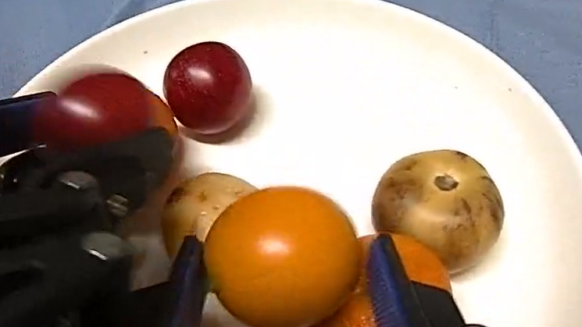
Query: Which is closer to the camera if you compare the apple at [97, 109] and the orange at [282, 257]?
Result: the orange
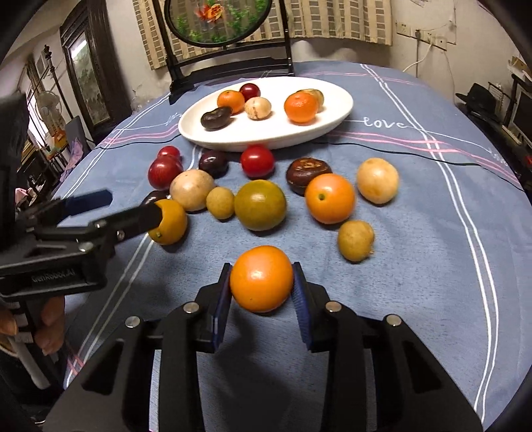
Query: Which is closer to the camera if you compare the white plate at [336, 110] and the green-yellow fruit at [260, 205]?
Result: the green-yellow fruit
